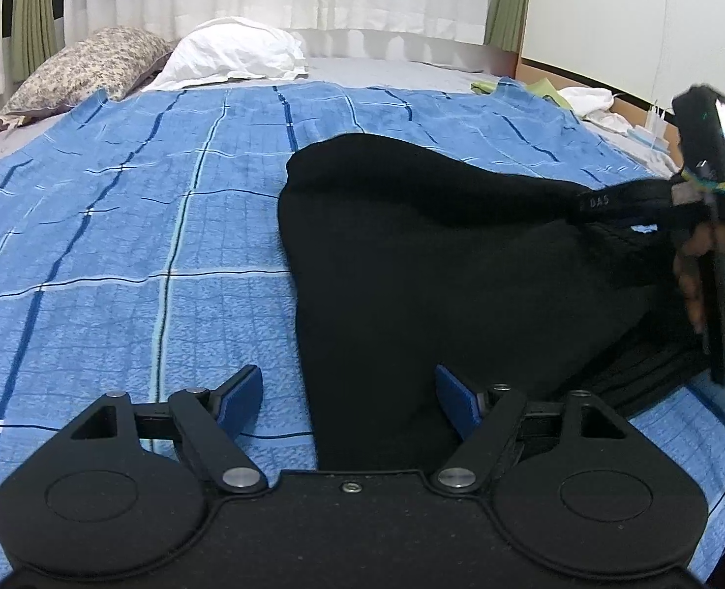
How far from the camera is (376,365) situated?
15.5 centimetres

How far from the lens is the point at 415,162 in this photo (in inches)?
9.72

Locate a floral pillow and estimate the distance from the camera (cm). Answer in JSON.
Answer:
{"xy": [82, 71], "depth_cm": 64.9}

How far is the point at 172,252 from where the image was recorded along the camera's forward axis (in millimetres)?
224

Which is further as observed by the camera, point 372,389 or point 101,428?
point 372,389

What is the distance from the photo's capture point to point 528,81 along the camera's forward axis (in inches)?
52.30

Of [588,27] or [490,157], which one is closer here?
[490,157]

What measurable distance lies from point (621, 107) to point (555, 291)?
1176 millimetres

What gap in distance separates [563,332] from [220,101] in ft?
2.026

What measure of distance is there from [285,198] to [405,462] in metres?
0.190

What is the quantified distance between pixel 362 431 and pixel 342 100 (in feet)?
1.781

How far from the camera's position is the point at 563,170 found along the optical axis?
0.438 meters

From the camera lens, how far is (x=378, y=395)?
14.4cm

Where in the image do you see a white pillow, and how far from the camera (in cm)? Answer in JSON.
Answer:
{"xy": [235, 51], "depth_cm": 80.5}

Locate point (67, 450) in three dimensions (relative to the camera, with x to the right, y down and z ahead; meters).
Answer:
(-0.062, 0.034, 0.054)

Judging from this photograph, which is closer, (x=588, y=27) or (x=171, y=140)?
(x=171, y=140)

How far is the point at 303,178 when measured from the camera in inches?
9.72

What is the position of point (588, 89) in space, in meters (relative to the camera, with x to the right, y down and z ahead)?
(0.752, -0.663, 0.895)

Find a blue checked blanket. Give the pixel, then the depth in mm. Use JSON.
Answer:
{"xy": [132, 228], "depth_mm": 244}

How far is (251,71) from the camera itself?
841 millimetres
